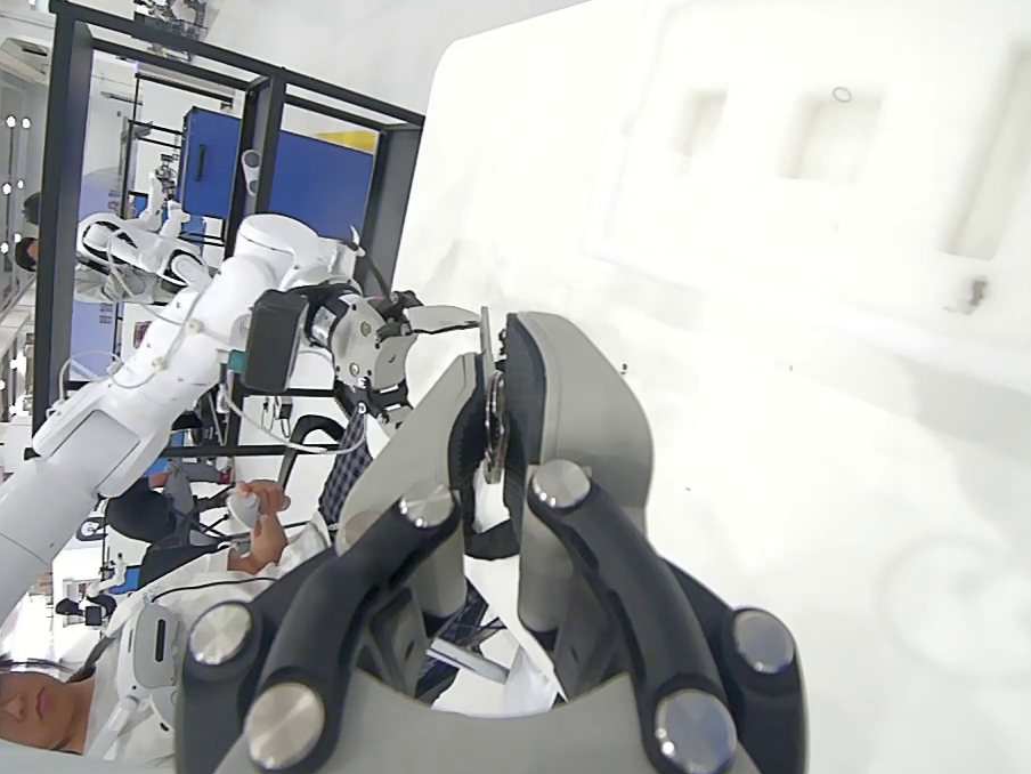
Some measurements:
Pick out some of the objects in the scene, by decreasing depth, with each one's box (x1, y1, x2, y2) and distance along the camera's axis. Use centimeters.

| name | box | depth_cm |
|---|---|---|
| blue panel | [268, 132, 373, 240] | 212.6 |
| blue panel | [179, 107, 241, 235] | 185.2 |

